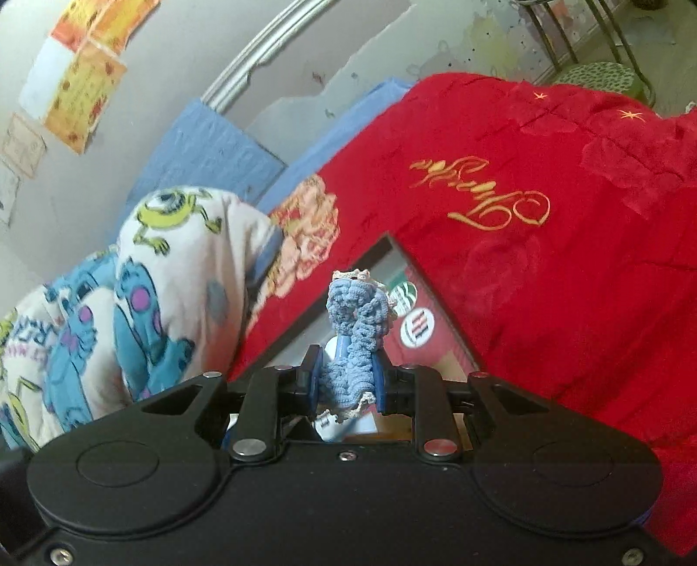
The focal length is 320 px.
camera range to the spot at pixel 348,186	475 mm
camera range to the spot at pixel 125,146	894 mm
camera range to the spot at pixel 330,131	805 mm
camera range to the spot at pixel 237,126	951 mm
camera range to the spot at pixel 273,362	320 mm
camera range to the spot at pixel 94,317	435 mm
